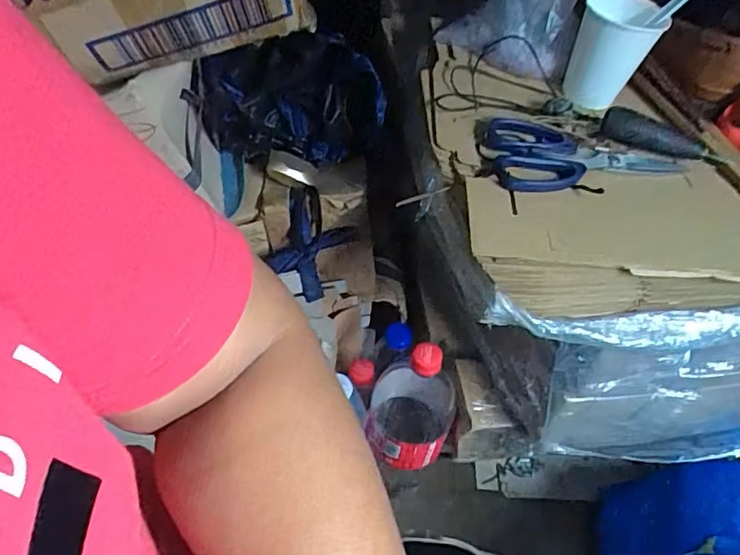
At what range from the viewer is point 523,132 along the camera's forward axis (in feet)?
1.615

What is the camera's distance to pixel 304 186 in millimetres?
578

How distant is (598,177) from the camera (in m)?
0.470

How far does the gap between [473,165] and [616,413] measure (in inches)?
11.03

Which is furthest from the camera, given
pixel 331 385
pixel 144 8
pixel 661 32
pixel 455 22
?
pixel 455 22

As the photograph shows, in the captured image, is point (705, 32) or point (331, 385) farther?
point (705, 32)

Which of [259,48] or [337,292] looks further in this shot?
[337,292]

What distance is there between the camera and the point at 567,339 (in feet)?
1.397

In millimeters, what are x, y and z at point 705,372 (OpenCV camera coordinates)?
(276, 78, 460)

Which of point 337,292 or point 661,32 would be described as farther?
point 337,292

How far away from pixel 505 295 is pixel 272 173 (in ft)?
0.913

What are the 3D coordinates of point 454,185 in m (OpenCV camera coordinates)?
(0.071, -0.077, 0.470)

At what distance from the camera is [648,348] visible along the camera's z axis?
0.438 meters

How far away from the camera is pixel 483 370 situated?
633 mm

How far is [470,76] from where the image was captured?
1.785 feet

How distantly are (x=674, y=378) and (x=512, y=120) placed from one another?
26.0 cm

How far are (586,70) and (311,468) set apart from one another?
19.04 inches

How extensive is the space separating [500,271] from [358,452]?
233mm

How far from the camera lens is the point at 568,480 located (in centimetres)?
77.3

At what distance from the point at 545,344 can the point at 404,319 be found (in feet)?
0.587

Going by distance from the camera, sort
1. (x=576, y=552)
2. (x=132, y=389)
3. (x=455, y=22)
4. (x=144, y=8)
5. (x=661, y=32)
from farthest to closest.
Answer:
1. (x=576, y=552)
2. (x=455, y=22)
3. (x=661, y=32)
4. (x=144, y=8)
5. (x=132, y=389)

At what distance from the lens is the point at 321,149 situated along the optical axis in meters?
0.599

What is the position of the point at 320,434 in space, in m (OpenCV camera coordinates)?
(-0.019, 0.061, 0.216)
